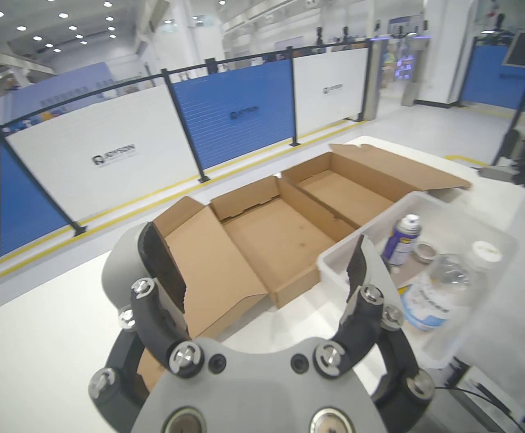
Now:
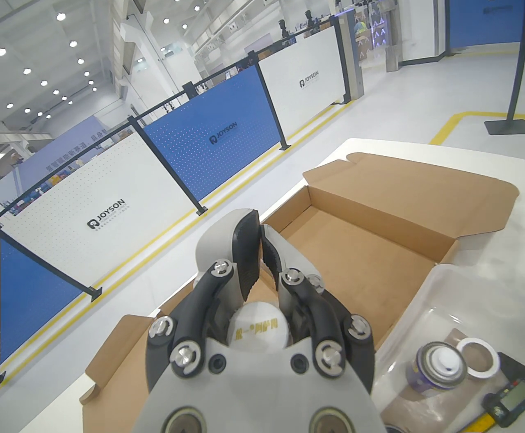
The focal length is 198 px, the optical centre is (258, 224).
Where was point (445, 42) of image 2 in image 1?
[459, 93]
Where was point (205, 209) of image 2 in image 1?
[207, 178]
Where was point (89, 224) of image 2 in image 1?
[94, 159]
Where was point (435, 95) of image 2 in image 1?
[435, 136]
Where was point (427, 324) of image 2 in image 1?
hidden
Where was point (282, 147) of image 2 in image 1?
[292, 143]
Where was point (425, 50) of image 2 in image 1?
[439, 95]
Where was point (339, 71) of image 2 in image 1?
[360, 90]
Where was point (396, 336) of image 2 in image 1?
[383, 215]
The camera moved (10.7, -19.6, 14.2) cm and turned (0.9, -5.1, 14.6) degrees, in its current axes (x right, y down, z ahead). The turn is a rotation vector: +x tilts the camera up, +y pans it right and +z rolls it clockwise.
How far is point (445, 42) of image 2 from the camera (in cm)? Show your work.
In image 1: (459, 93)
Lens distortion: too large to triangulate
Depth ~ 272.1 cm
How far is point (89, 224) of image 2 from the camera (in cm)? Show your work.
In image 1: (94, 159)
Lens distortion: too large to triangulate
Depth ~ 185.5 cm
